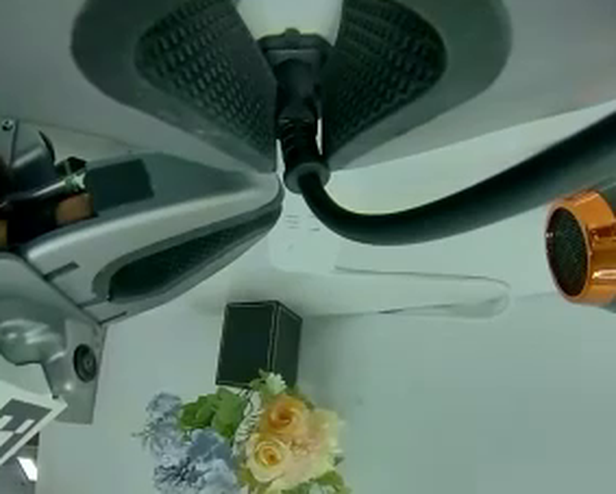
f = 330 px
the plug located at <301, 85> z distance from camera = 4.8 inches.
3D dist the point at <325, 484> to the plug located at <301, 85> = 14.9 inches.
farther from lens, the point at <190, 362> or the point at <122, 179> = The point at <190, 362>.
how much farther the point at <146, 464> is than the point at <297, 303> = 8.1 inches.
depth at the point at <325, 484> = 12.2 inches.
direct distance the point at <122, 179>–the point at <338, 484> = 14.8 inches.
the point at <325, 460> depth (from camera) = 11.7 inches.
